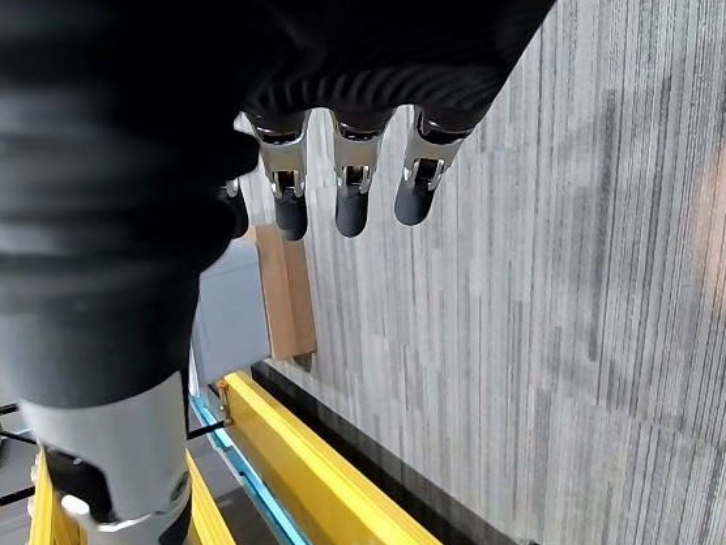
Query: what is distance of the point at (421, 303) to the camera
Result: Around 827 mm.
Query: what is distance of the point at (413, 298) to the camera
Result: Around 842 mm.
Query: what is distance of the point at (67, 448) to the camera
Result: Around 60 mm.
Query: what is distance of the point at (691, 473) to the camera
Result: Around 518 mm.
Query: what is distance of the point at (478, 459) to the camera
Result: Around 801 mm.
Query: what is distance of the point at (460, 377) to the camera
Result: Around 788 mm.
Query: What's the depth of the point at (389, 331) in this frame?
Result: Depth: 928 mm.
